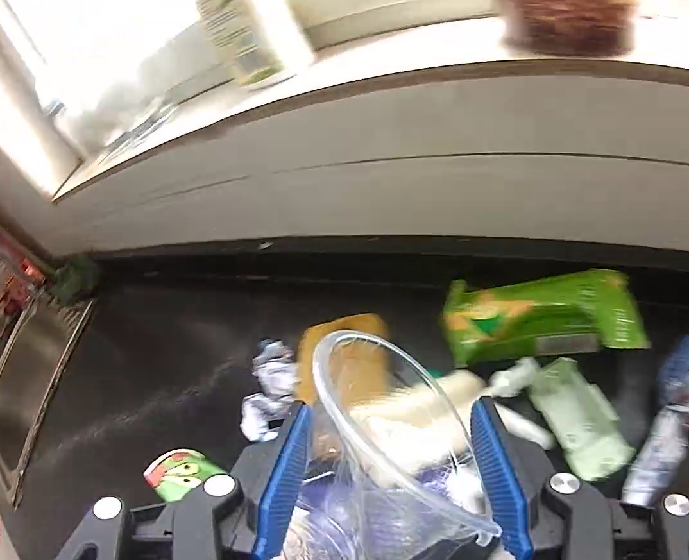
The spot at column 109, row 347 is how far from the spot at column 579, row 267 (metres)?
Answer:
0.545 m.
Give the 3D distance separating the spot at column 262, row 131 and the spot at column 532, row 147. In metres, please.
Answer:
0.181 m.
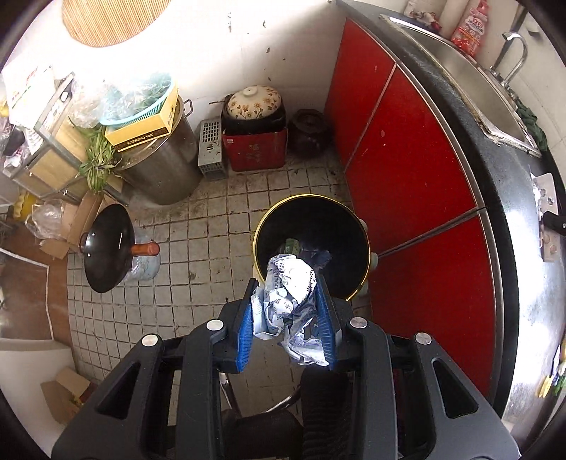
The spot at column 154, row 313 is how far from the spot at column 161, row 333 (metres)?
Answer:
0.099 m.
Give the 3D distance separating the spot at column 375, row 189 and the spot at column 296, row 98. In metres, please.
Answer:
0.626 m.
